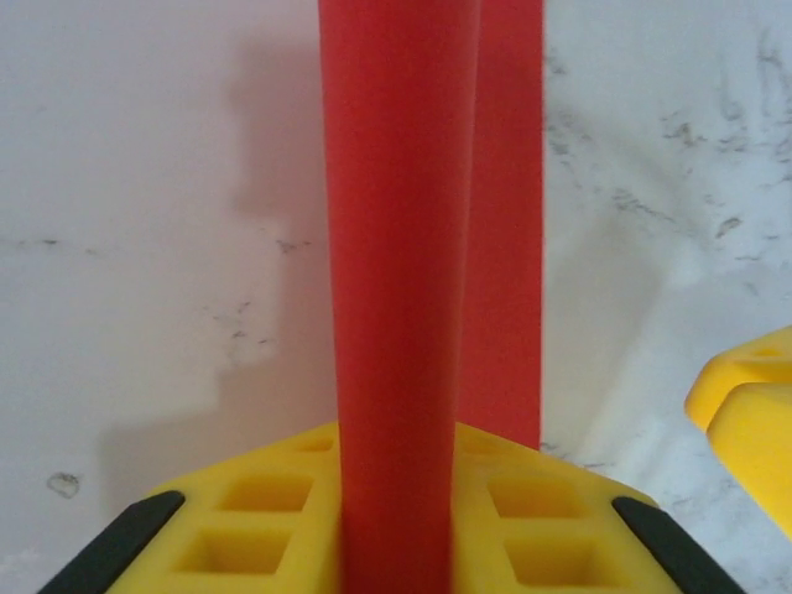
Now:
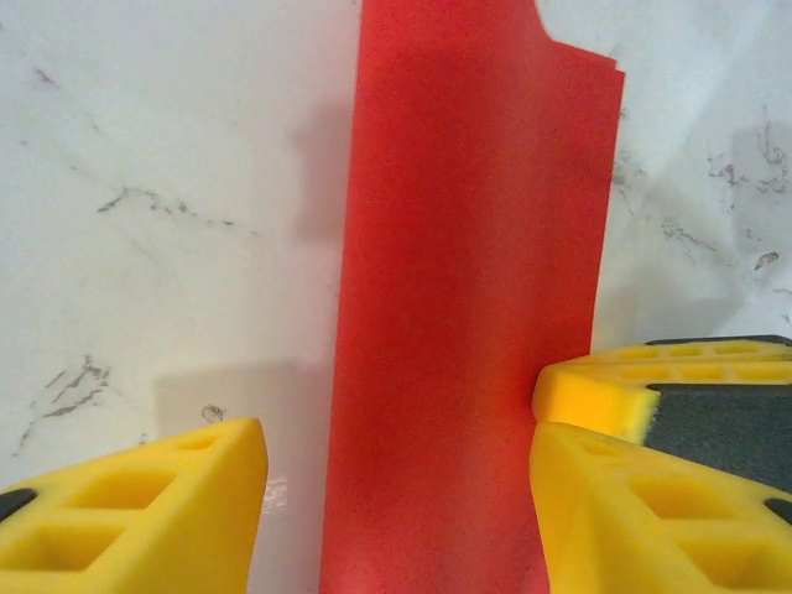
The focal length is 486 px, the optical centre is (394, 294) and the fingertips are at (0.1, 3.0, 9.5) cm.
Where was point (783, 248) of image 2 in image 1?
[746, 212]
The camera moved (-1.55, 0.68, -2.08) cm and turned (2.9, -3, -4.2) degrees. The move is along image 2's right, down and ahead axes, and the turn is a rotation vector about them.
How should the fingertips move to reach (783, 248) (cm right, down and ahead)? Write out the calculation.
In image 1: (746, 212)
Lens distortion: small
With the camera's turn undone = (746, 212) rotated by (-2.9, 3, 4.2) degrees = (788, 262)
Shift in y = 262 − 248 = 14 px
Pixels from centre = 262 − 294 = -32 px
Depth = (focal length × move down − pixels from centre × move ahead) / shift = (486 × 0.68 − (-32) × (-2.08)) / 14 = (330.48 − 66.56) / 14 = 263.92 / 14 = 18.9 cm
Right of the camera ≈ 15.4 cm
Down from the camera ≈ -1.8 cm
Offset = (right, down, depth) − fingertips = (15.4, -1.8, 18.9) − (0.1, 3.0, 9.5) = (15.3, -4.8, 9.4) cm
Would the fingertips close on that exact spot? no
